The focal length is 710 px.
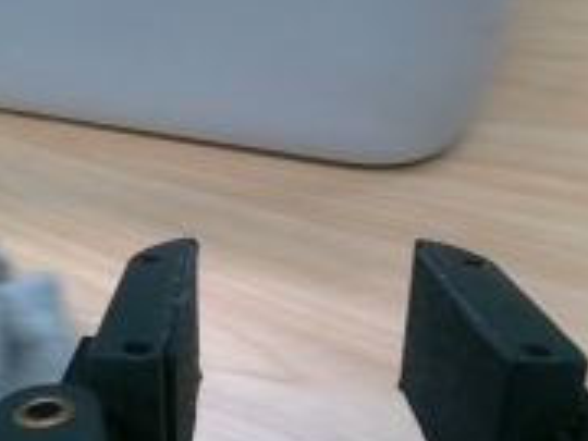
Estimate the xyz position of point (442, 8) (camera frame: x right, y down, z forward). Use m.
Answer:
(0.034, -0.049, 0.171)

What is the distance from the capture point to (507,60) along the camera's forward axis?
252mm

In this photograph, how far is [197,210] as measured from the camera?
0.642ft

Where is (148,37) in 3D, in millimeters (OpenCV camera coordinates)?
(-39, -49, 193)

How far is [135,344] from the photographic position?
0.073 metres

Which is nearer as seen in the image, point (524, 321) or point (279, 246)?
point (524, 321)

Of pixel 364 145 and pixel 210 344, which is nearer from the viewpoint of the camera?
pixel 210 344

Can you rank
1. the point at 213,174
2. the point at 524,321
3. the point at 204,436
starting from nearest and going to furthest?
the point at 524,321
the point at 204,436
the point at 213,174

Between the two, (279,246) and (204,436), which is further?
(279,246)

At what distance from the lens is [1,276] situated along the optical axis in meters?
0.178

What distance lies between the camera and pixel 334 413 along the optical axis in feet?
0.484

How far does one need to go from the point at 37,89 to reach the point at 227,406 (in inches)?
4.96

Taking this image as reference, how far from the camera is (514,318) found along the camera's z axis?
7.9 cm

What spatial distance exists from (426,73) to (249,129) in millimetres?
52

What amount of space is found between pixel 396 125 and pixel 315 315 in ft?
0.193

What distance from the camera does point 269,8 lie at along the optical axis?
0.176 m

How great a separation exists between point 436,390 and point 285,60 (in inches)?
4.62

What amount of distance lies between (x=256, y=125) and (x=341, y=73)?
3.2cm

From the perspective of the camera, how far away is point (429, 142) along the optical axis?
7.91 inches

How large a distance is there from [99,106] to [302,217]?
75 mm

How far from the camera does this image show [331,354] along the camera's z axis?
15.9 centimetres

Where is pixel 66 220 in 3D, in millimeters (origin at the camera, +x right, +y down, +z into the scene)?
(-63, 0, 193)

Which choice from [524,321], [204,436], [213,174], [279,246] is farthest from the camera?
[213,174]
